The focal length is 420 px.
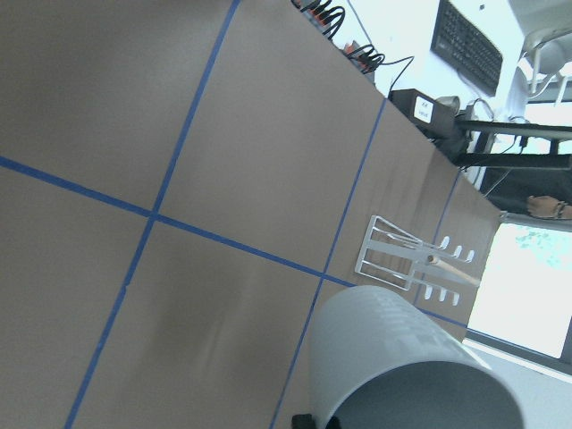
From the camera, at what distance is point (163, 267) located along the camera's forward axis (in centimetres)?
57.9

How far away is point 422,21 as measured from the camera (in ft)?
3.781

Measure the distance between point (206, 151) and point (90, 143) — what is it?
15.9 cm

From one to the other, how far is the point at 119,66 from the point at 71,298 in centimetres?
28.7

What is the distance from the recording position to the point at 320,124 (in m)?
0.728

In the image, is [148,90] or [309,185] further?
[309,185]

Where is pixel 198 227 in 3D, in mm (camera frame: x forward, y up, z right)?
(601, -15, -127)

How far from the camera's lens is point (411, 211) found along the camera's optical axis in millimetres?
1000

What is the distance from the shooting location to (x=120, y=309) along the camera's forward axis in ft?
1.803

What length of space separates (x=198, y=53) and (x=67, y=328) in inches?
15.48

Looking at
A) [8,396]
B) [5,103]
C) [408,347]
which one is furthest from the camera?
[8,396]

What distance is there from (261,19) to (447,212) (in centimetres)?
76.3

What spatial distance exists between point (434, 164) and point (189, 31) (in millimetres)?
716

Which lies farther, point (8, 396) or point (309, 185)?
point (309, 185)

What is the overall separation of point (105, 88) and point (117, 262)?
0.709ft

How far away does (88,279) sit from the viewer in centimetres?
51.6

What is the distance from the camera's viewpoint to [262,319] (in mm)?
717

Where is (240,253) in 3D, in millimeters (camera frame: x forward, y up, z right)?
(664, -58, -73)

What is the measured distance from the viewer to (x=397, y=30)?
3.529 feet

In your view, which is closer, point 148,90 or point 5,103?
point 5,103

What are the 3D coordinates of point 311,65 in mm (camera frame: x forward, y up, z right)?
(692, 252, 42)

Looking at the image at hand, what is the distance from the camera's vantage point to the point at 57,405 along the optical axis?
51.4 cm

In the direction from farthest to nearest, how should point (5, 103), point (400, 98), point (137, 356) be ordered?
point (400, 98), point (137, 356), point (5, 103)
